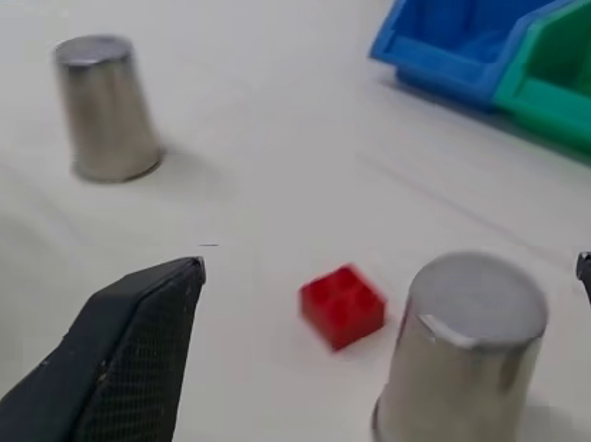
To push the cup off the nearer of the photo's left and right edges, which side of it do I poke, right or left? left
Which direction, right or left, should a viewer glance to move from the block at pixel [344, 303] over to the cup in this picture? right
